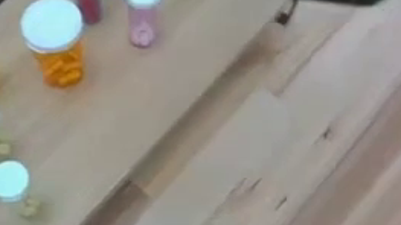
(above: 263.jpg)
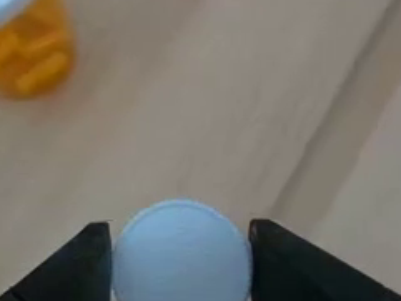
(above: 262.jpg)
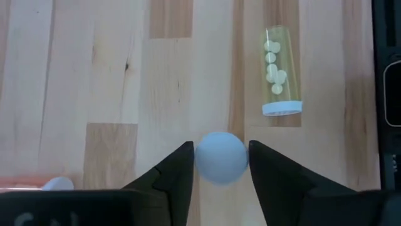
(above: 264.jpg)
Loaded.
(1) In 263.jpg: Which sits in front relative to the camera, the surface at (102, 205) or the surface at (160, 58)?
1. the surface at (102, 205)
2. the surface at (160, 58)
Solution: 1
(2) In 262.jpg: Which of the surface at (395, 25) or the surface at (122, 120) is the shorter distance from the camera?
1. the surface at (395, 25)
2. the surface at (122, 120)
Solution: 2
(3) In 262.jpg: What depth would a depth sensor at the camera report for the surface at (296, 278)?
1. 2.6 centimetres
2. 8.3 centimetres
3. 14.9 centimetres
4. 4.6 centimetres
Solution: 2
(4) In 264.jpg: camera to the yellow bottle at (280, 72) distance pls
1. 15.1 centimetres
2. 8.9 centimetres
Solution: 1
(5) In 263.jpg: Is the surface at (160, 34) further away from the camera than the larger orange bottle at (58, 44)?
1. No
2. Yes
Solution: 2
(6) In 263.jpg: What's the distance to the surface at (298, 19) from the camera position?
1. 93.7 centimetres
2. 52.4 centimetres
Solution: 2
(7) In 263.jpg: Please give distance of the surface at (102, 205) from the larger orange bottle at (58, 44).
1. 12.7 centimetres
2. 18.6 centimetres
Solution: 1
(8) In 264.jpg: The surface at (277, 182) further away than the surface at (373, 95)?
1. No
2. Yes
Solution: 1
